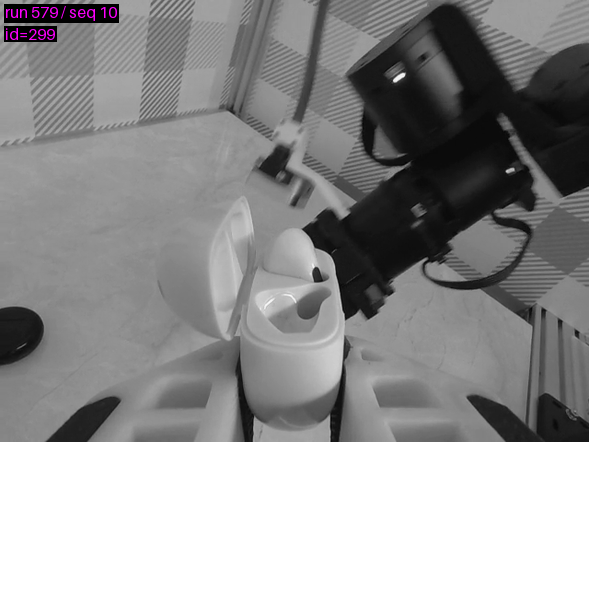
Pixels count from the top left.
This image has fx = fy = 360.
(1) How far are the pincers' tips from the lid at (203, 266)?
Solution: ~40 millimetres
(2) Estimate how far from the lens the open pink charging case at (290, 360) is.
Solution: ~65 millimetres
